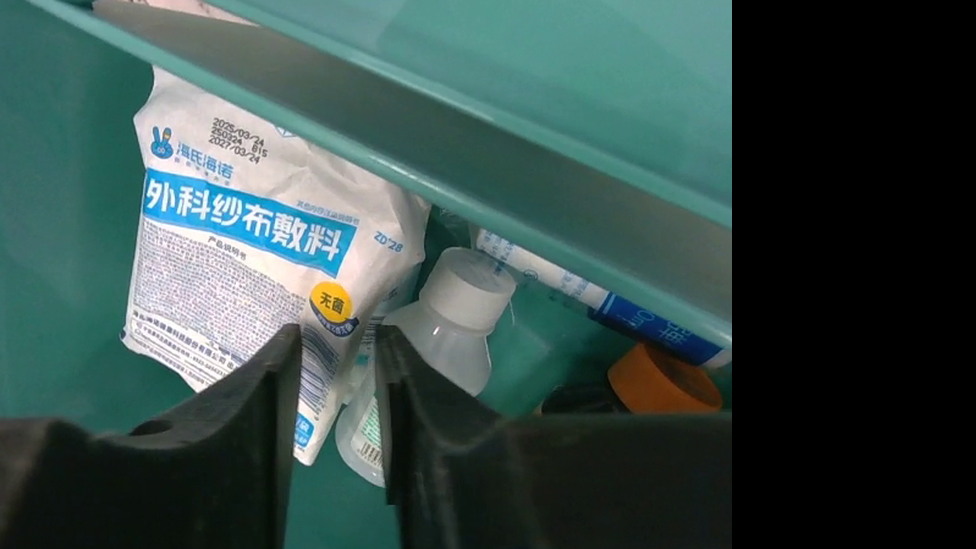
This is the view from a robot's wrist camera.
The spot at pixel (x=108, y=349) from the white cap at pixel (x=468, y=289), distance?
approximately 14.4 centimetres
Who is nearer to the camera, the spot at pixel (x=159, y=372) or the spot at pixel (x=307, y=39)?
the spot at pixel (x=307, y=39)
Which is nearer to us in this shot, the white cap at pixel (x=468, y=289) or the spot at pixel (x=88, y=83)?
the spot at pixel (x=88, y=83)
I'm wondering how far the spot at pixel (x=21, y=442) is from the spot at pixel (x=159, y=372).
approximately 18.8 centimetres
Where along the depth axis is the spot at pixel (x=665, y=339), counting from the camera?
approximately 14.5 centimetres
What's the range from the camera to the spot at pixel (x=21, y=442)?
approximately 3.3 centimetres
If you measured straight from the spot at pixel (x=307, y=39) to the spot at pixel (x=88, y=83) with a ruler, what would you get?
approximately 9.3 centimetres
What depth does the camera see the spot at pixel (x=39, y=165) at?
approximately 13.4 centimetres
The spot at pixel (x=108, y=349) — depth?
approximately 19.1 centimetres
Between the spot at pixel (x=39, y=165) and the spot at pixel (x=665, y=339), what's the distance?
approximately 19.0 centimetres
